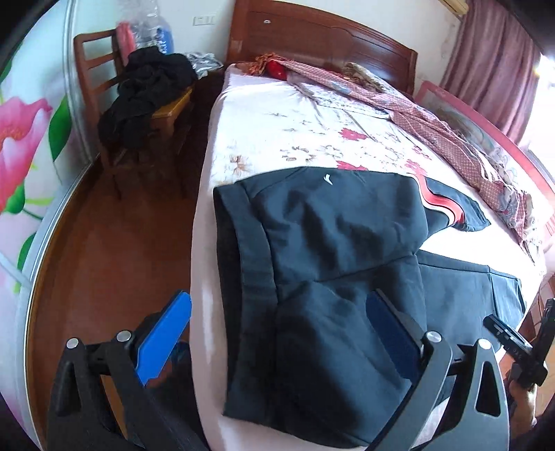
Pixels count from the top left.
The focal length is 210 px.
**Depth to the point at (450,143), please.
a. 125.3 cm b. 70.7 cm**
b. 70.7 cm

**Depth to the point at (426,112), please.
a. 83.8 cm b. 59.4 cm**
a. 83.8 cm

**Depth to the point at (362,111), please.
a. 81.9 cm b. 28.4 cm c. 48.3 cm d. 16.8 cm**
a. 81.9 cm

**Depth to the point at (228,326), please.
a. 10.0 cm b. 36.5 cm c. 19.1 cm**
c. 19.1 cm

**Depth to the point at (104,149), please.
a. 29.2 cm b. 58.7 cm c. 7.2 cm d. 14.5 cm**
b. 58.7 cm

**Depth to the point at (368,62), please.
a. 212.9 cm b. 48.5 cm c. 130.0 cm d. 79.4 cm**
c. 130.0 cm

